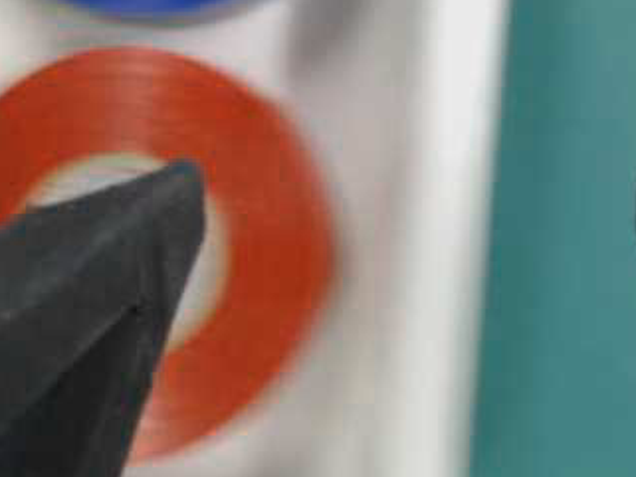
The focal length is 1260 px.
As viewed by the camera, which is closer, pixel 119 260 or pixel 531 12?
pixel 119 260

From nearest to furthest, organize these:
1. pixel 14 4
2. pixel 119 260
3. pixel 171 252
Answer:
pixel 119 260
pixel 171 252
pixel 14 4

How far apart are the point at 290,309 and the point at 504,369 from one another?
0.142ft

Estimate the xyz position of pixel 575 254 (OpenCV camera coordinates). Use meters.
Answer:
(0.048, 0.003, 0.233)

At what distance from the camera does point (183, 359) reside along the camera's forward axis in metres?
0.23

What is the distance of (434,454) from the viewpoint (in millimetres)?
198

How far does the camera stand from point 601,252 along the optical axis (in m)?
0.23

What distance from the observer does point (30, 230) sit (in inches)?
5.21

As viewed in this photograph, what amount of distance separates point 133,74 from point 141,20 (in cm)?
2.0

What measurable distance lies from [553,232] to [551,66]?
31 mm

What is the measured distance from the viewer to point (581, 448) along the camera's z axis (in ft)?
0.77

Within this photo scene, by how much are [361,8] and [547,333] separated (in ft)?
0.23

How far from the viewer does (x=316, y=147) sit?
0.779 feet

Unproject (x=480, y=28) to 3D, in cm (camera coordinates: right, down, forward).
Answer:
(2.5, -3.2, 19.2)

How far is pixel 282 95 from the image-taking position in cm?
23.8

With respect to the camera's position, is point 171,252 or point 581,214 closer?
point 171,252

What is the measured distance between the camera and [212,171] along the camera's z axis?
223 millimetres

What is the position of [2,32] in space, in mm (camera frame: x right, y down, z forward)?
(-61, -40, 245)

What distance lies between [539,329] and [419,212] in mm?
53

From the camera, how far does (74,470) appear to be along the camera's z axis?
0.13 metres

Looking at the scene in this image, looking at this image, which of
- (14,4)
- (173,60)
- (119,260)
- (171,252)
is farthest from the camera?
(14,4)

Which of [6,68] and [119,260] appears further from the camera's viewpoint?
[6,68]
